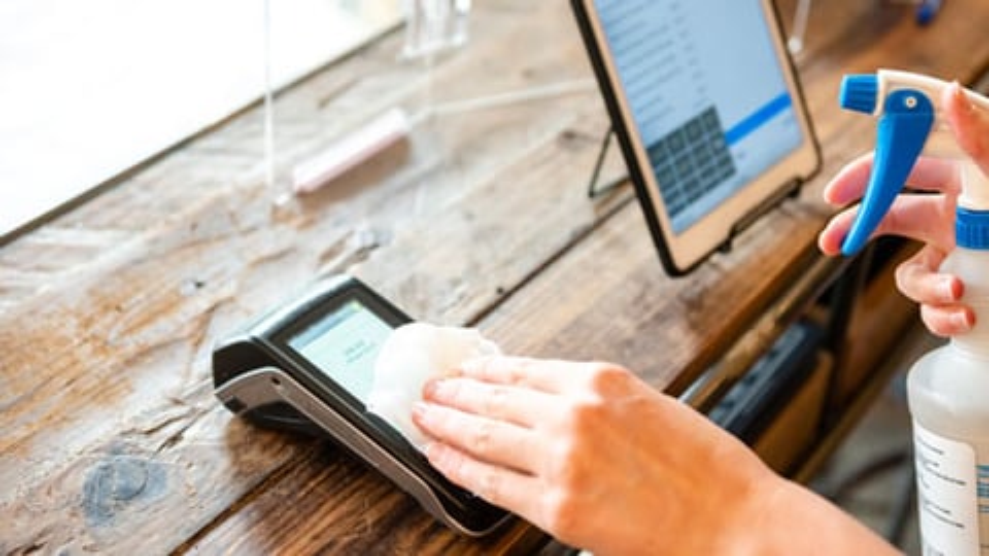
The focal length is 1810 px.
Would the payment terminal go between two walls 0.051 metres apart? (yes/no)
no

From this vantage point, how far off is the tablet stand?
1.105 metres

